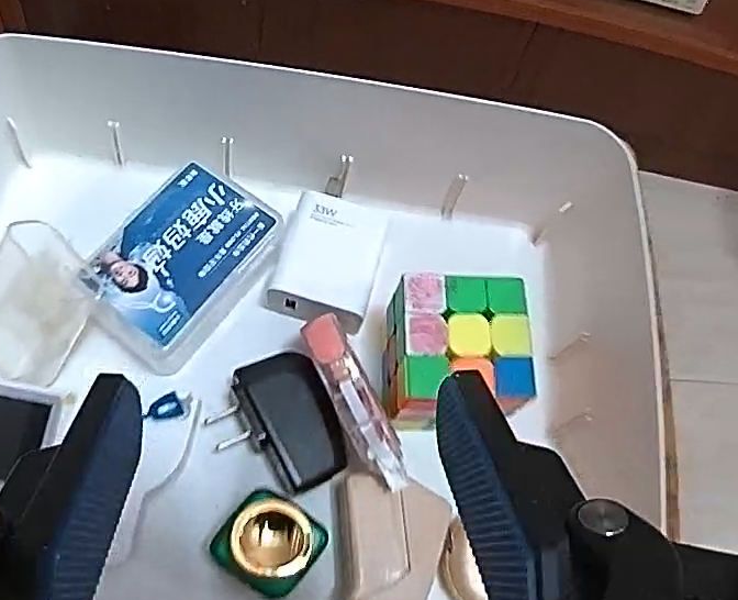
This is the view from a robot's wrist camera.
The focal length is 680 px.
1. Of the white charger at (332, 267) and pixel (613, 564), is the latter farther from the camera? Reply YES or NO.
NO
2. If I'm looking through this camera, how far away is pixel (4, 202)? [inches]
The distance between the lens and pixel (4, 202) is 12.1 in.
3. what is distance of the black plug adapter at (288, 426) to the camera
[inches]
The camera sees the black plug adapter at (288, 426) at a depth of 10.6 in.
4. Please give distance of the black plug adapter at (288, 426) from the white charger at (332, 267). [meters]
The white charger at (332, 267) lies at a distance from the black plug adapter at (288, 426) of about 0.074 m.
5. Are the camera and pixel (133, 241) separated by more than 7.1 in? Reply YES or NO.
YES
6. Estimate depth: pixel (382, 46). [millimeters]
Pixel (382, 46) lies at roughly 976 mm from the camera.
